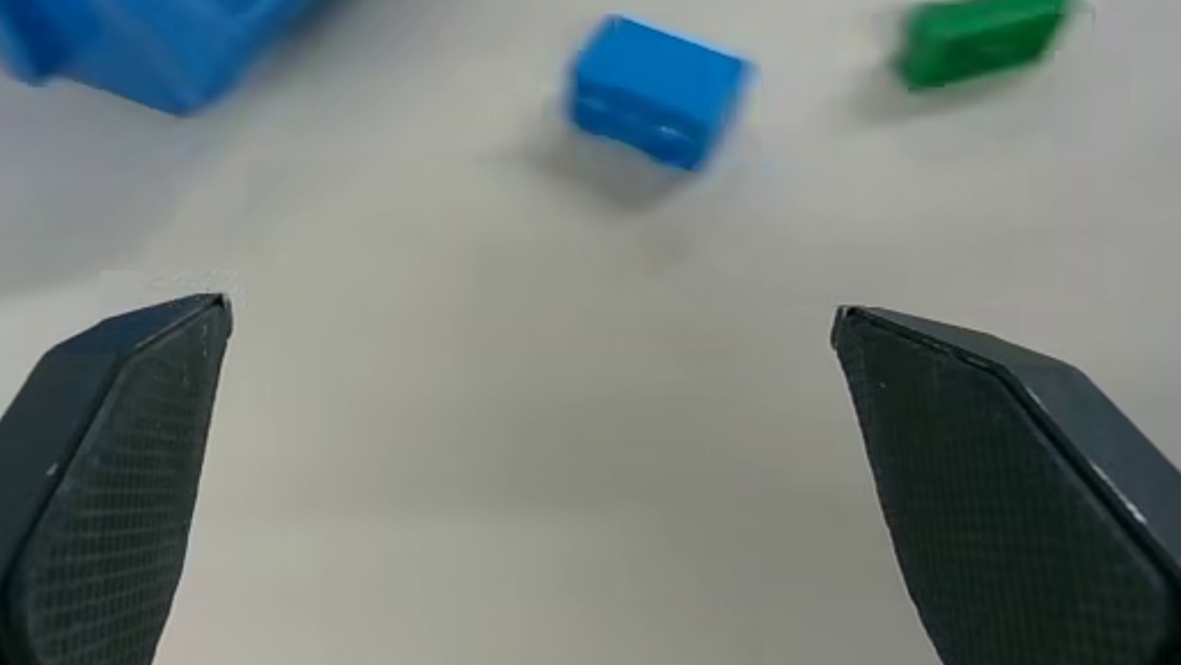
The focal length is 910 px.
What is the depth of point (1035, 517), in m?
0.068
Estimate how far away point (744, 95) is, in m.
0.182
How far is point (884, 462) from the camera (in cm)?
9.1
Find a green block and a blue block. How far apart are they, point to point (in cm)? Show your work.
Green block: pixel (1005, 28), depth: about 17.6 cm
Blue block: pixel (659, 92), depth: about 17.3 cm
Gap across the image: about 7.0 cm
Depth gap = 17.6 - 17.3 = 0.3 cm
Straight-line distance = sqrt(gap across the image^2 + depth gap^2) = sqrt(7.0^2 + 0.3^2) = 7.0 cm
